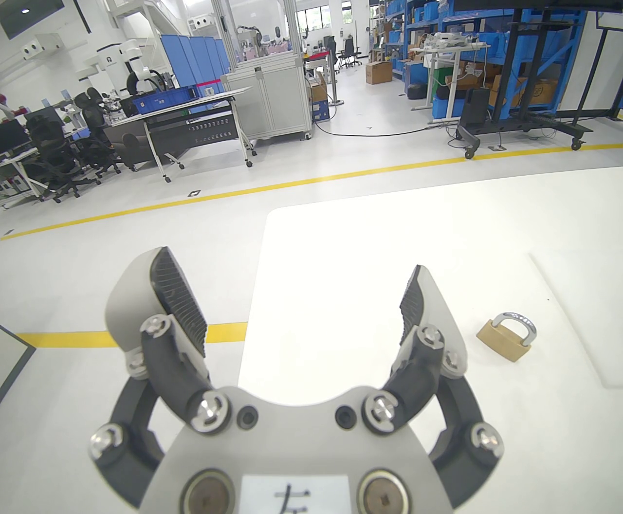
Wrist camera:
What's the z-distance of the point at (380, 202) from the camera? Tell me briefly.
Roughly 48.7cm from the viewpoint.
Between the point at (217, 162) and the brass padlock at (506, 336), which is at greater depth? Tell me briefly.
The point at (217, 162), I'd say.
Which is closer: the point at (346, 220), the point at (76, 292)? Tell me briefly.
The nearer one is the point at (346, 220).
what's the real distance the point at (248, 199) to the brass padlock at (506, 336)
Tell me briefly.
217.1cm or so.
What distance separates the point at (76, 292) from the point at (380, 202)? Tell me briefly.
It's about 223.4cm.
Given the point at (499, 254) and the point at (248, 199), return the one closer to the camera. Tell me briefly.
The closer one is the point at (499, 254).
Tell me the distance from the viewpoint to the point at (433, 85). Tell me briefly.
270.2cm or so.
